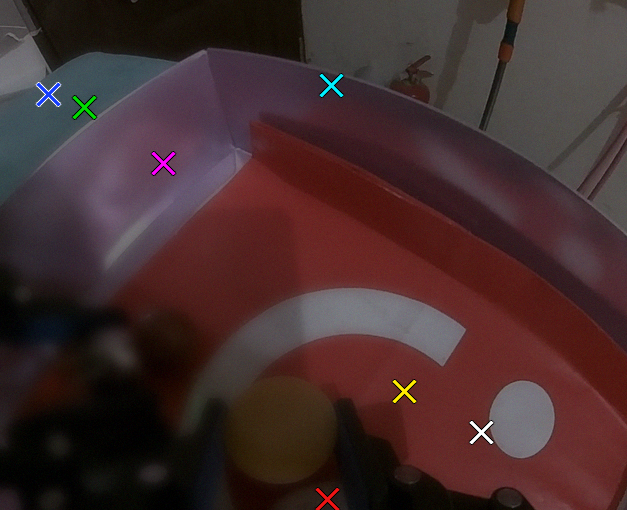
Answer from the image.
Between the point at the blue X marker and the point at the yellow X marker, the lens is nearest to the point at the yellow X marker.
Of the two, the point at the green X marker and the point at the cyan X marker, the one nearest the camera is the point at the cyan X marker.
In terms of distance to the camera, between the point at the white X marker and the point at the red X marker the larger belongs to the point at the white X marker.
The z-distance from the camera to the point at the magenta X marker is 161 millimetres.
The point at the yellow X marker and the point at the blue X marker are 478 millimetres apart.
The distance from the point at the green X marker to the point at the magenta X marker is 203 millimetres.
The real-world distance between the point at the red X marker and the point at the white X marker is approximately 68 millimetres.
